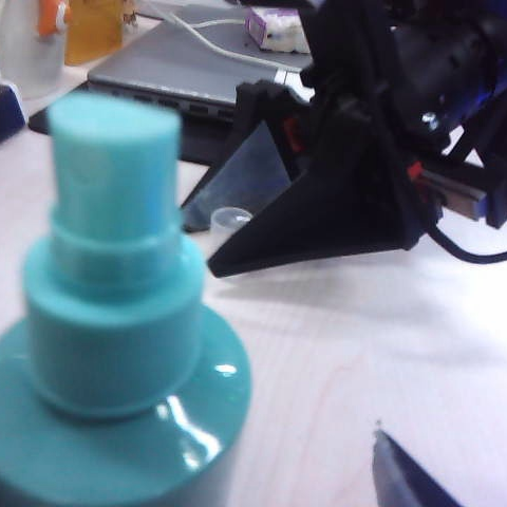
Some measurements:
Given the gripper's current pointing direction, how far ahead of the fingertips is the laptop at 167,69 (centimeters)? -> 32.1 centimetres
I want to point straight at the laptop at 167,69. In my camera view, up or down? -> up
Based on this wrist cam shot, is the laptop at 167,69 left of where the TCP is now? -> yep
